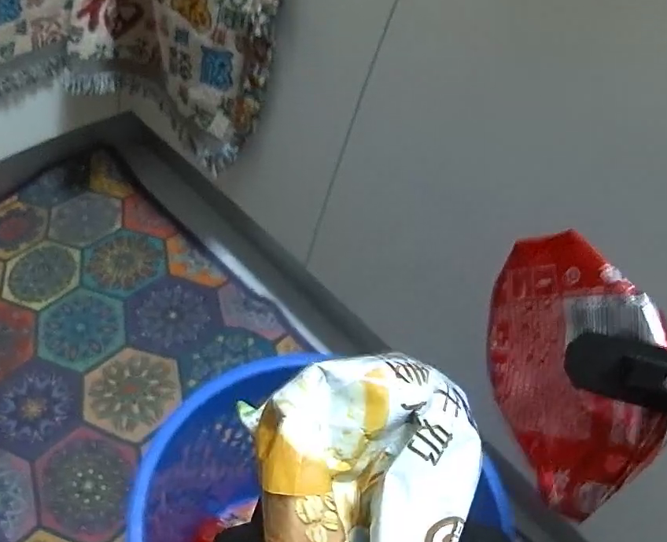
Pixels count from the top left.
(1) Camera distance of the red crushed can at pixel (554,394) (centimetres)? Just the number.
Solution: 15.9
(2) Find the depth of the crumpled white-and-yellow snack bag at pixel (365,473). Give it in centimetres. Just the number.
Solution: 8.9
(3) Can you tell if the patterned rug at pixel (66,315) is more than 30 cm away from the camera?
Solution: yep
(4) How far into the scene is pixel (64,451), counting from the camera (centimetres)? Just the number.
Solution: 46.2
(5) Tell me if the blue basket at pixel (145,473) is beyond 11 cm from the camera.
Solution: yep
